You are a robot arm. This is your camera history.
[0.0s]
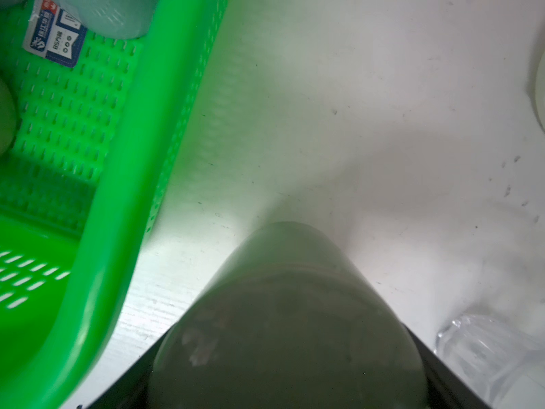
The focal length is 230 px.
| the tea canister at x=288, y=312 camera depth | 5.8 centimetres |
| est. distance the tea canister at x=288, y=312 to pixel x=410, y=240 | 15.3 centimetres |
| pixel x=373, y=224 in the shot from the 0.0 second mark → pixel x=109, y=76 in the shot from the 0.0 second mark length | 21.0 centimetres |
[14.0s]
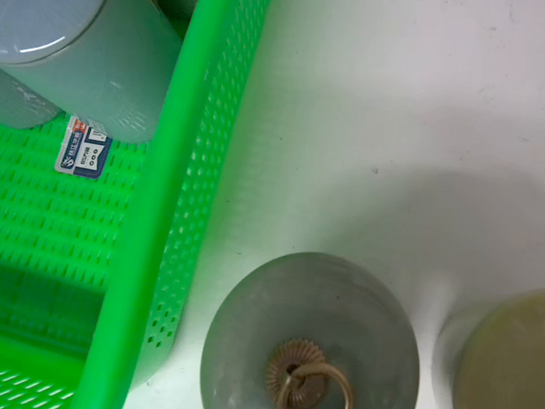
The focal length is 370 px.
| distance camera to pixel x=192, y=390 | 22.4 centimetres |
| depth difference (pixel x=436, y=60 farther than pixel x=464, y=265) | 3.7 centimetres |
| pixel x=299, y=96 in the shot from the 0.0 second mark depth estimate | 16.5 centimetres |
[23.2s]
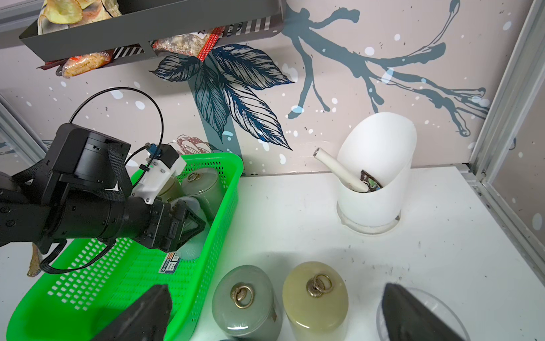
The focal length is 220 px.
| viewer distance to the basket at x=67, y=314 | 36.0 centimetres |
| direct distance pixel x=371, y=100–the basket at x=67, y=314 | 67.5 centimetres |
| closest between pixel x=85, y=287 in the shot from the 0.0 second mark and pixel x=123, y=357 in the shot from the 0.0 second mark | Pixel x=85, y=287 in the shot from the 0.0 second mark |
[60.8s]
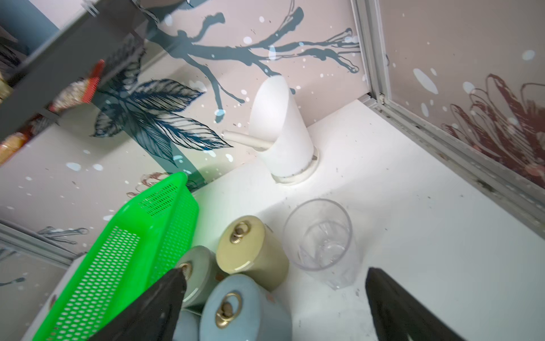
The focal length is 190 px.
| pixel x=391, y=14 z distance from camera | 37.2 centimetres |
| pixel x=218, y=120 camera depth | 55.5 centimetres |
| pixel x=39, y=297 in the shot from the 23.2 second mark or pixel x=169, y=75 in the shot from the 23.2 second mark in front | Pixel x=39, y=297 in the shot from the 23.2 second mark |
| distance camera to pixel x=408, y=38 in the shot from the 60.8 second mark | 36.1 centimetres |
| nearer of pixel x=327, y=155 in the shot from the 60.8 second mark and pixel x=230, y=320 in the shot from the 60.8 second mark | Pixel x=230, y=320 in the shot from the 60.8 second mark |
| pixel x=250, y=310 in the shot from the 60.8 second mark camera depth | 19.1 centimetres |
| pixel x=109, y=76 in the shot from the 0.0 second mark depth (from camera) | 16.1 centimetres |
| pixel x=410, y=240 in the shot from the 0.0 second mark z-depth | 17.1 centimetres |
